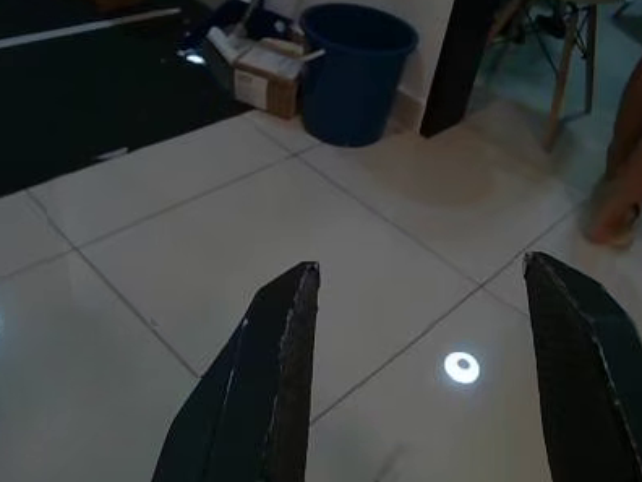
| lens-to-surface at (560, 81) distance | 164.8 cm |
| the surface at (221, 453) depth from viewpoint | 7.3 cm |
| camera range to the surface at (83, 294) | 111.0 cm |
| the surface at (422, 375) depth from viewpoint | 107.9 cm |
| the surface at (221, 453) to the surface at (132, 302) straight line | 108.3 cm |
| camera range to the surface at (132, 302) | 111.1 cm |
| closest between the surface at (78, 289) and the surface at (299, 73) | The surface at (78, 289) |
